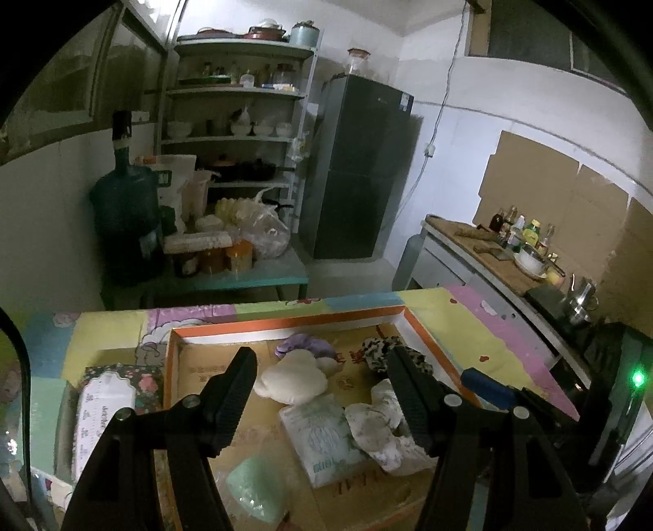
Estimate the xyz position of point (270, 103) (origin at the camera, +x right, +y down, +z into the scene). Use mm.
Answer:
(-411, -1393, 1520)

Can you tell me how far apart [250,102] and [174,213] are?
1.16m

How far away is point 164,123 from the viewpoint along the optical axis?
116.0cm

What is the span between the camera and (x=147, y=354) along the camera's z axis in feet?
0.75

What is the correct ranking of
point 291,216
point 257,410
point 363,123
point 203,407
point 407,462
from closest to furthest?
point 203,407, point 407,462, point 257,410, point 363,123, point 291,216

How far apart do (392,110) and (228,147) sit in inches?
49.02

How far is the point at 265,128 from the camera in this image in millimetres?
1458

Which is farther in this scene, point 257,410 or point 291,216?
point 291,216

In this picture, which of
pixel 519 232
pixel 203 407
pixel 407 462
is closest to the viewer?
pixel 203 407

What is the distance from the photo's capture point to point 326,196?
1.73m

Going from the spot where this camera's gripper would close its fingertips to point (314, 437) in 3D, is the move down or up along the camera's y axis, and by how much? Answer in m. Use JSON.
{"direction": "down", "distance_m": 0.087}

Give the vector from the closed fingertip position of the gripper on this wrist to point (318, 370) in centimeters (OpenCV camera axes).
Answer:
(-0.5, 4.0, 8.1)

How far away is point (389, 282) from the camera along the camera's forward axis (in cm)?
203.1

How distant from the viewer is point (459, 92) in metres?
1.19

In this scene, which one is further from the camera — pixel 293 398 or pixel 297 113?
pixel 297 113

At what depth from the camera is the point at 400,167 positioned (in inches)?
73.13

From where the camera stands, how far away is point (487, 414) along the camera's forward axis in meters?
0.07

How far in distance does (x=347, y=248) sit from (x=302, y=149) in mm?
914

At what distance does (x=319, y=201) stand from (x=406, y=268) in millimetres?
805

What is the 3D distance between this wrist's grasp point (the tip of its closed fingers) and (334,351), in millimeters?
131

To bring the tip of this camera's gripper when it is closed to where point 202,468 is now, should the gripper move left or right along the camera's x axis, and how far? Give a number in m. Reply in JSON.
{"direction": "left", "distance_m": 0.032}

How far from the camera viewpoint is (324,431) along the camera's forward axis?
17.7 centimetres

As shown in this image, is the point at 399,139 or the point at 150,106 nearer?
the point at 150,106

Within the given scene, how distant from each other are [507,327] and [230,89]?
1.85 m

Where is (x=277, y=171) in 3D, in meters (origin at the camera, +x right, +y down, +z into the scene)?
(-0.368, -0.894, 1.813)

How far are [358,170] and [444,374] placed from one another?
5.620 feet

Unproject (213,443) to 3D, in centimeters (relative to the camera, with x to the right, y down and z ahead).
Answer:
(-3.4, 4.9, 6.1)
